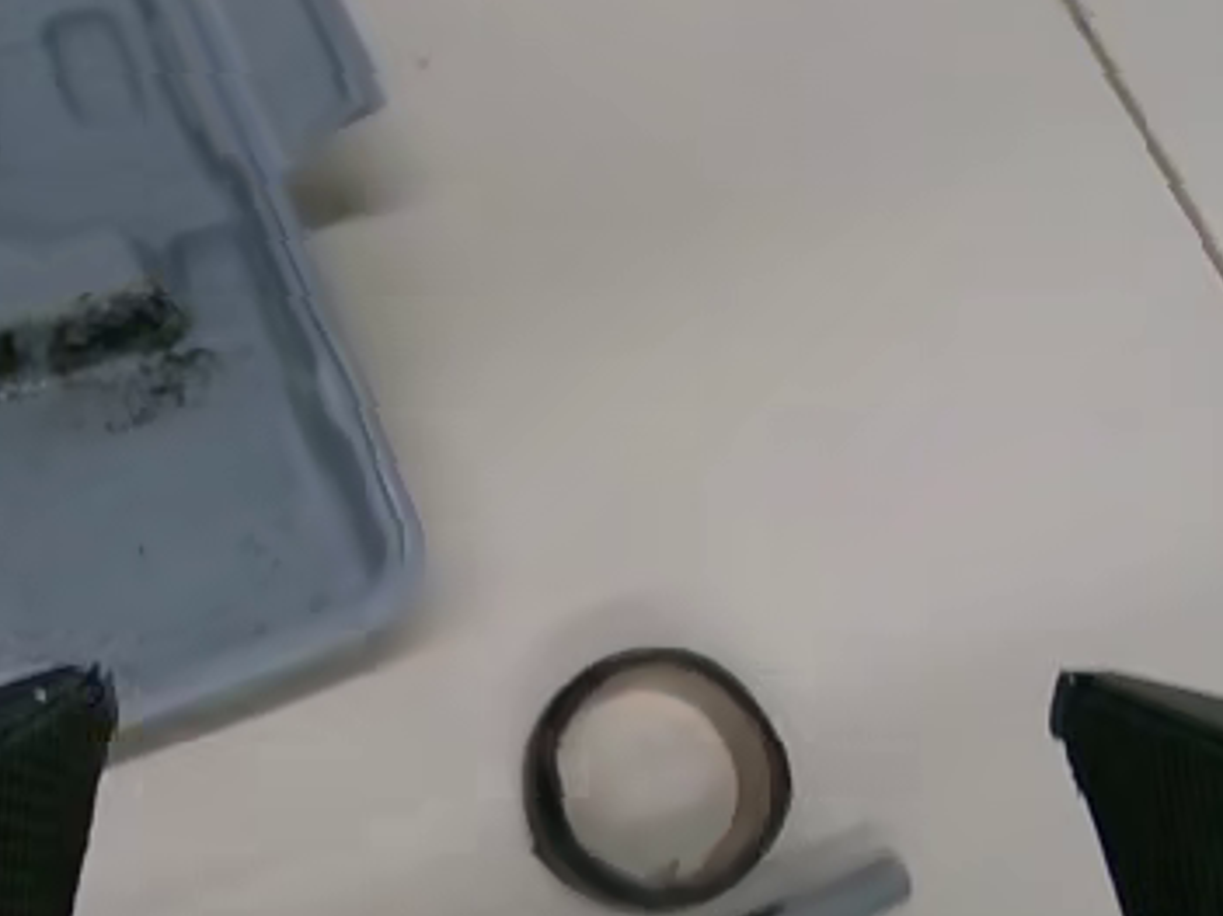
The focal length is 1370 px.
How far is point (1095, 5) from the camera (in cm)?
29.8
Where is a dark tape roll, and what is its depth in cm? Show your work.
Pixel: (681, 677)
Opposite edges: (560, 690), (744, 875)
Size in pixels = √((744 − 560)² + (875 − 690)²) = 261 px
Actual size ≈ 4.1 cm
Depth = focal length × actual size / size in pixels = 1370 × 4.1 / 261 = 21.5 cm
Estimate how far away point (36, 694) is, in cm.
8.8
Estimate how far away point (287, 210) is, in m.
0.224
